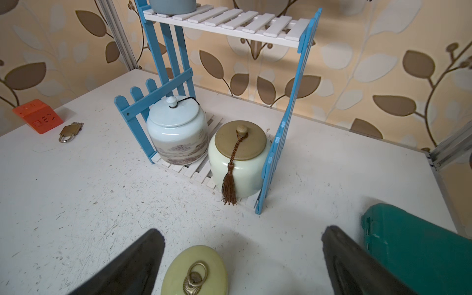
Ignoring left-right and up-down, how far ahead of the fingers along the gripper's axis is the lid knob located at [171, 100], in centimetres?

26.3 centimeters

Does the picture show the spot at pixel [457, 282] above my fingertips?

No

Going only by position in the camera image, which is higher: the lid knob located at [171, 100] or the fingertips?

The lid knob located at [171, 100]

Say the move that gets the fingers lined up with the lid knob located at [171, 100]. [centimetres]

Left: 13.8 centimeters; up: 1.4 centimeters

